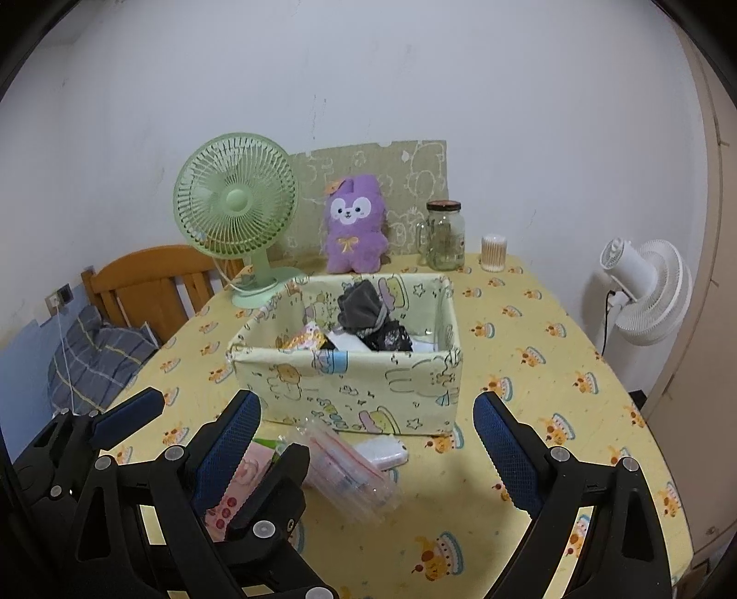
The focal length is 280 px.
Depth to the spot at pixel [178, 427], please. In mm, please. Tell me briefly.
Maybe 265 mm.
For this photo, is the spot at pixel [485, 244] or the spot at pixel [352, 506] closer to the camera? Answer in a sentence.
The closer one is the spot at pixel [352, 506].
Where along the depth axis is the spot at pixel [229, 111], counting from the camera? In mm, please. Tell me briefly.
About 529 mm.
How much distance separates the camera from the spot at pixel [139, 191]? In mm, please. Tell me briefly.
Estimated at 642 mm.
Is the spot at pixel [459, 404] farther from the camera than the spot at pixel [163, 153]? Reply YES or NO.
NO
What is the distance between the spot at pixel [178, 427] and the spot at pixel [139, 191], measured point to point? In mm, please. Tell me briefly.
842 mm or so.
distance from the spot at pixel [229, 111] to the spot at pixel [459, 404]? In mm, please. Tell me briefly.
Around 806 mm.
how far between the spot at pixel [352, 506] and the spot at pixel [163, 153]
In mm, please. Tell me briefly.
958 mm
